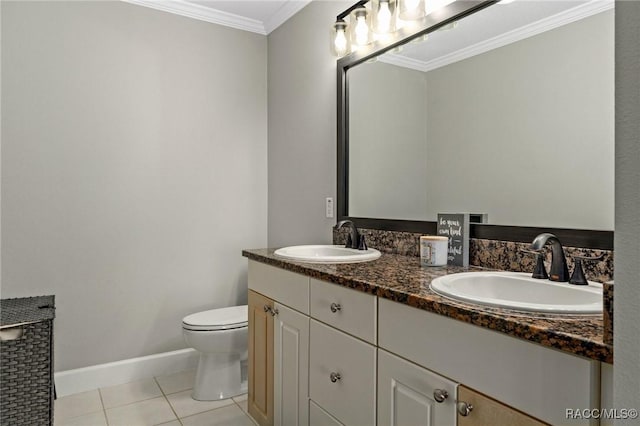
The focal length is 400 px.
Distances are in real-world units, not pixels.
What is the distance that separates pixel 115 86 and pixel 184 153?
1.85ft

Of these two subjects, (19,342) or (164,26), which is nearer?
(19,342)

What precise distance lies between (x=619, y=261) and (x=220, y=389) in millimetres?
2184

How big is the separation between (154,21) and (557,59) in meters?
2.38

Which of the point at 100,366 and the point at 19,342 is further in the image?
the point at 100,366

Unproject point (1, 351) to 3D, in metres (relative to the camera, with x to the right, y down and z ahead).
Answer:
(-1.36, 0.59, 1.71)

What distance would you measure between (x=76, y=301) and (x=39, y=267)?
28 cm

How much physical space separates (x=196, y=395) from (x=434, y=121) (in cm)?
196

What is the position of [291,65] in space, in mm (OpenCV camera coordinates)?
(-194, -1003, 2729)

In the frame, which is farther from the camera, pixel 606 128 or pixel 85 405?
pixel 85 405

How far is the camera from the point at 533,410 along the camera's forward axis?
2.63ft

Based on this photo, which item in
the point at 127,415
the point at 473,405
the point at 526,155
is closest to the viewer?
the point at 473,405

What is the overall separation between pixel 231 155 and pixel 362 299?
6.35ft

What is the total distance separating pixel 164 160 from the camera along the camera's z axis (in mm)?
2643

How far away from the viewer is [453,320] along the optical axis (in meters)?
0.96

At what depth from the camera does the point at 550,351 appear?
0.77 metres

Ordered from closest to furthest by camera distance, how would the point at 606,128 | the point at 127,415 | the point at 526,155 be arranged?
the point at 606,128
the point at 526,155
the point at 127,415

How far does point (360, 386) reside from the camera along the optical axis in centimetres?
127

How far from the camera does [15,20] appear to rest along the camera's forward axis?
87.1 inches

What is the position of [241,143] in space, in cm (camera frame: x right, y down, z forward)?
(-57, -51, 293)

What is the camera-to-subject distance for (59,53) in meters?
2.33

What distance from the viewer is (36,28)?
226cm

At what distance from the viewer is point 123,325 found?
2.53 m
